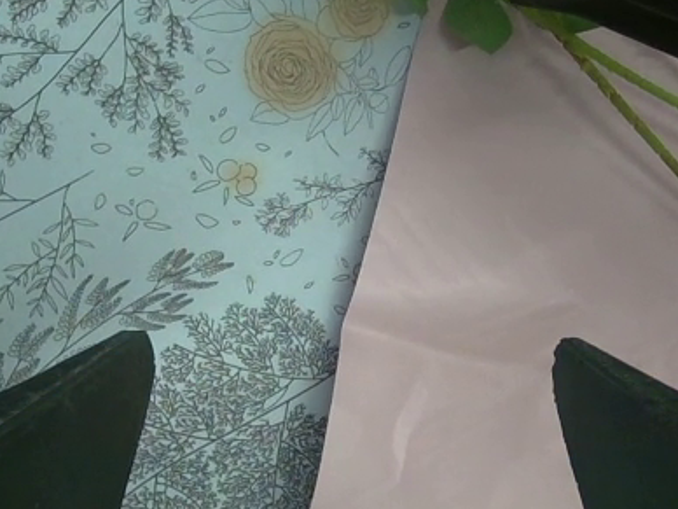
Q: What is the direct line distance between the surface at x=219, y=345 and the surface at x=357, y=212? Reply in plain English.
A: ~8.2 cm
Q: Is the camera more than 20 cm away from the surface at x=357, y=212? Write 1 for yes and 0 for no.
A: 1
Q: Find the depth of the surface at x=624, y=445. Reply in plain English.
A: The camera is 10.8 cm from the surface at x=624, y=445.
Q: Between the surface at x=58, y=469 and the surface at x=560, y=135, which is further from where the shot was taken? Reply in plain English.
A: The surface at x=560, y=135 is farther.
